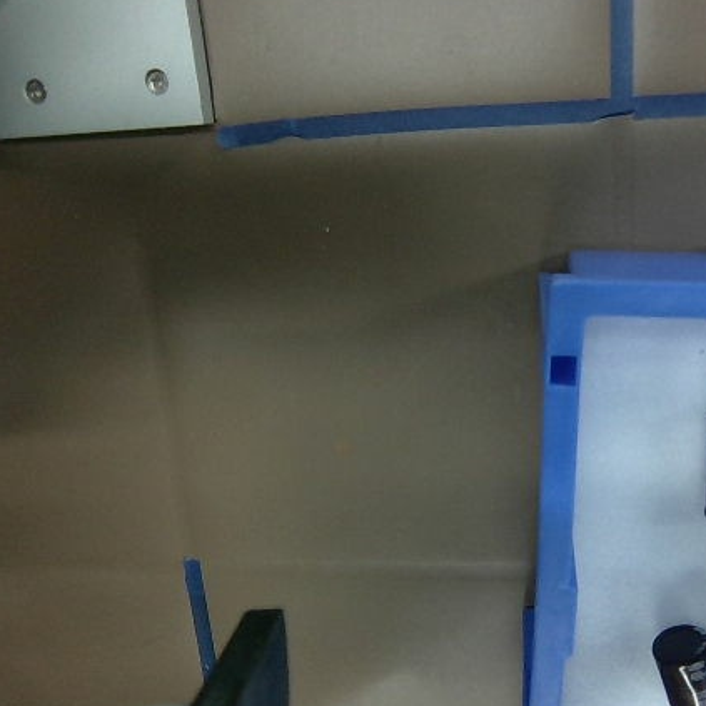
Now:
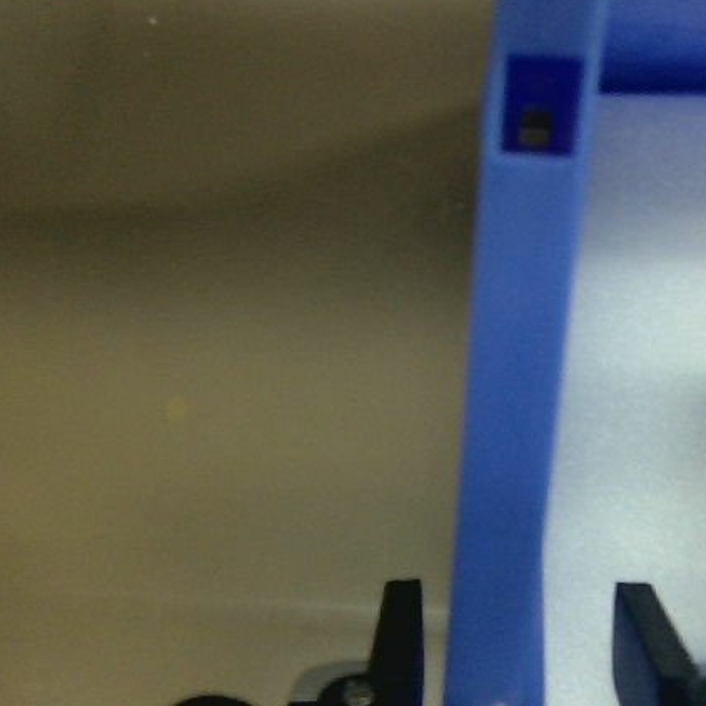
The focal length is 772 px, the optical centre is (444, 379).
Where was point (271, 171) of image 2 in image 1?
[397, 310]
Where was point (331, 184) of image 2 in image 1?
[433, 317]
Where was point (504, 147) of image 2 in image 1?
[551, 382]
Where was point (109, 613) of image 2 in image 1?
[296, 574]
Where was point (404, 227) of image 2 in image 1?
[477, 340]
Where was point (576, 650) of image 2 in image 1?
[589, 581]
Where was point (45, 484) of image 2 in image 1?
[257, 497]
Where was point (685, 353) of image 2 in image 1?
[642, 408]
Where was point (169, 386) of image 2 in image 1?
[335, 435]
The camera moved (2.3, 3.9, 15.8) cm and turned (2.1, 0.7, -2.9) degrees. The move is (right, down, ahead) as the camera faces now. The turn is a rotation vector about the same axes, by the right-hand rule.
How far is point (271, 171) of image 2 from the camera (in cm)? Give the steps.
In image 1: (397, 310)
Lens distortion: small
With the camera's turn undone = (397, 310) rotated by (-2.1, -0.7, 2.9) degrees = (390, 336)
Disparity in y = 336 − 171 = 165 px
Pixels from centre = 336 − 379 = -43 px
Depth = (focal length × move down − pixels from centre × move ahead) ÷ disparity = (772 × 3.9 − (-43) × 15.8) ÷ 165 = (3010.8 − (-679.4)) ÷ 165 = 3690.2 ÷ 165 = 22.4 cm
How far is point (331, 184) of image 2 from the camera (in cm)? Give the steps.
In image 1: (433, 317)
Lens distortion: small
With the camera's turn undone = (433, 317) rotated by (-2.1, -0.7, 2.9) degrees = (426, 345)
Disparity in y = 345 − 184 = 161 px
Pixels from centre = 345 − 379 = -34 px
Depth = (focal length × move down − pixels from centre × move ahead) ÷ disparity = (772 × 3.9 − (-34) × 15.8) ÷ 161 = (3010.8 − (-537.2)) ÷ 161 = 3548 ÷ 161 = 22.0 cm
